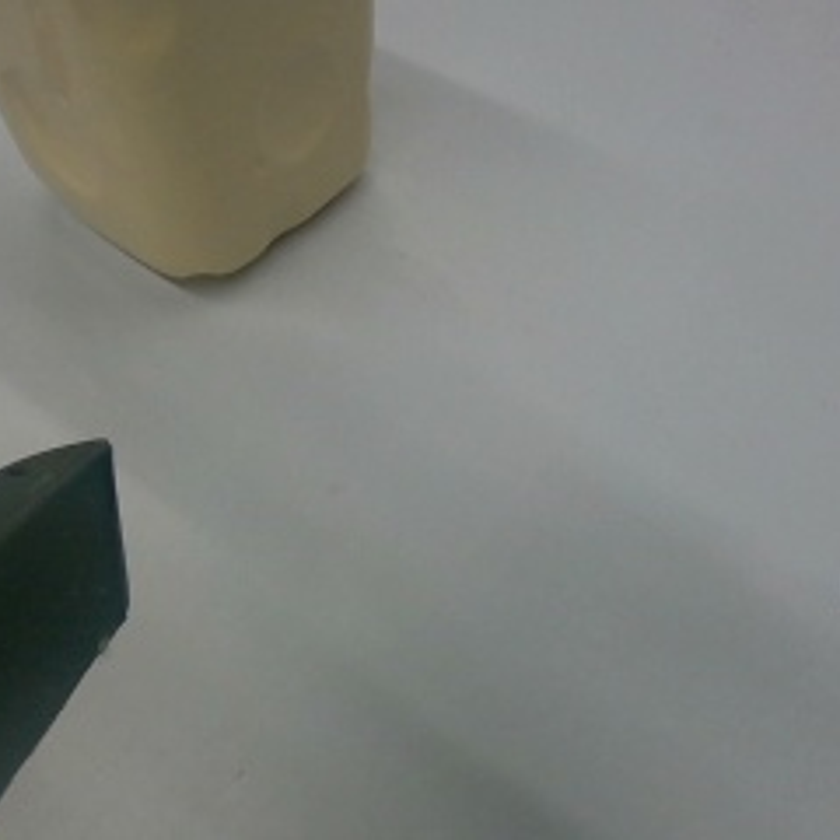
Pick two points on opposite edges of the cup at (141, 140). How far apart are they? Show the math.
Actual size ≈ 9.5 cm
Endpoints: (15, 140), (369, 140)
Apparent size = 369 - 15 = 354 px
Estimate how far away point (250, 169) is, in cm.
18.9
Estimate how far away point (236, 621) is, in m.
0.166
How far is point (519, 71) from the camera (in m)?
0.279
